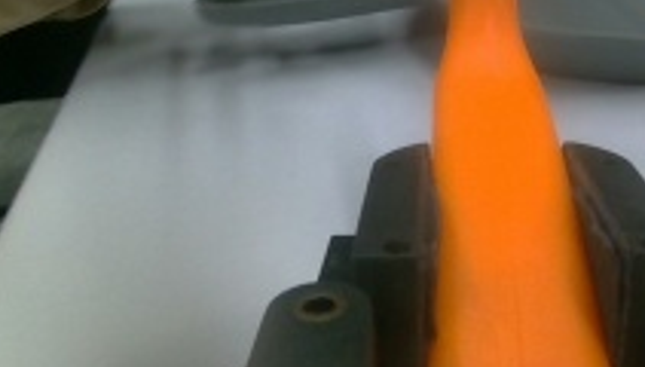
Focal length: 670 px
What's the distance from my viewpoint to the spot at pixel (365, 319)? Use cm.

6.9 cm

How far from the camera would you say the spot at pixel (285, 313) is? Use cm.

7.2 cm

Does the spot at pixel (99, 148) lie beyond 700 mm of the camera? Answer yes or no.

no

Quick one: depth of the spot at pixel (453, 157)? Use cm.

9.5 cm

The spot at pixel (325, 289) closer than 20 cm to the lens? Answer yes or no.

yes

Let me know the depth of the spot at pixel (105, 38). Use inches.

15.5 in

